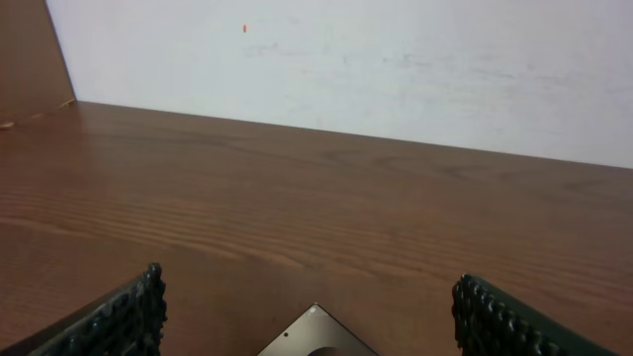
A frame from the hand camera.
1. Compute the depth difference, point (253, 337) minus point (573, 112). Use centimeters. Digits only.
-30.8
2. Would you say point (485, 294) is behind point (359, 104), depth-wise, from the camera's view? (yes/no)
no
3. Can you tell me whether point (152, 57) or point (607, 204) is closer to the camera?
point (607, 204)
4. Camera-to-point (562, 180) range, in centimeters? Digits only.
53.5
